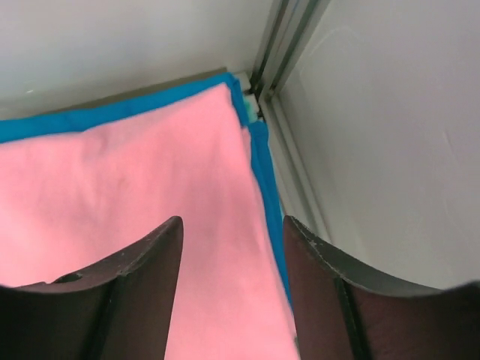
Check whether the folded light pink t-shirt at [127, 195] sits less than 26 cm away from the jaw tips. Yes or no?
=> yes
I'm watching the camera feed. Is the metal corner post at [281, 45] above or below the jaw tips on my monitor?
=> above
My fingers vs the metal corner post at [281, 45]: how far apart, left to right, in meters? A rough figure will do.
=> 0.04 m right
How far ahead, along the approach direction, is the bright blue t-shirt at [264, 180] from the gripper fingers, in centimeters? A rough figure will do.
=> about 8 cm
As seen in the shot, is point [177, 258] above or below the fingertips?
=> below
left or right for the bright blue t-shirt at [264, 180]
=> right
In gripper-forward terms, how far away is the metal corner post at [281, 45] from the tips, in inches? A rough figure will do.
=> about 8 in
